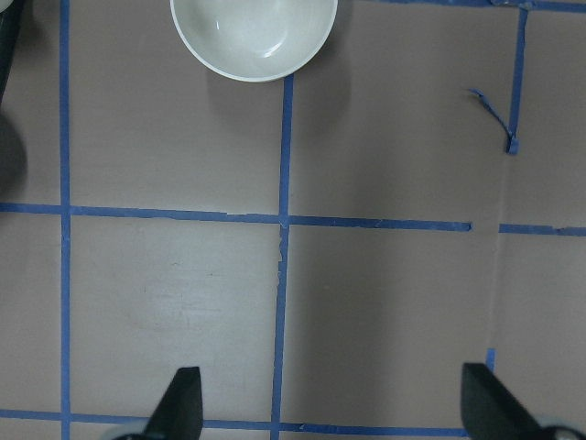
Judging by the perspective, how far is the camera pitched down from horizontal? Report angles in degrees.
85
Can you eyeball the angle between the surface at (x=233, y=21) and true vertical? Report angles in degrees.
82
